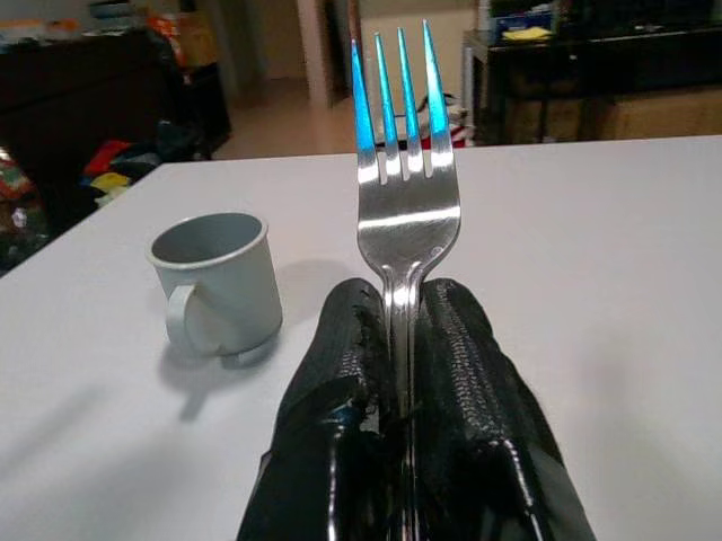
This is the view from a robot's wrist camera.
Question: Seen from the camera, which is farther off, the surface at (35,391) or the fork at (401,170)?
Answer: The surface at (35,391) is the more distant one.

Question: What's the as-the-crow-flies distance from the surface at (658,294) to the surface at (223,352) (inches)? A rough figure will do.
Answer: Around 13 in, point to point.

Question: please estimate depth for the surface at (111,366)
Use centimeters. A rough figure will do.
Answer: 34 cm.

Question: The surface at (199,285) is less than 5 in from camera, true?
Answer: no

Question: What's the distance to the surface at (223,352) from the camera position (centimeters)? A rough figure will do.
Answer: About 31 cm from the camera.

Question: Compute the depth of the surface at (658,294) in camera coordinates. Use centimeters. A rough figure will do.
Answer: The surface at (658,294) sits about 35 cm away.

